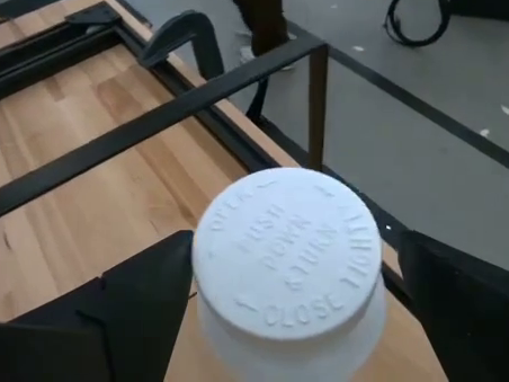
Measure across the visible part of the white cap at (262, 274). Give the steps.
True span ≈ 4.7 cm
Edges: (196, 276), (379, 273)
Span in the image = sqrt((379 - 196)^2 + (276 - 273)^2) = 183 px
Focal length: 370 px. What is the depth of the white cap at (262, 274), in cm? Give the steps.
Depth = focal length * true span / span in the image = 370 * 4.7 / 183 = 9.5 cm
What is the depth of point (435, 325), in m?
0.088
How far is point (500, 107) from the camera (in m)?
1.472
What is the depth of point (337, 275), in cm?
9.2
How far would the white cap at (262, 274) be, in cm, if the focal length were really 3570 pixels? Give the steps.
Depth = focal length * true span / span in the image = 3570 * 4.7 / 183 = 91.7 cm
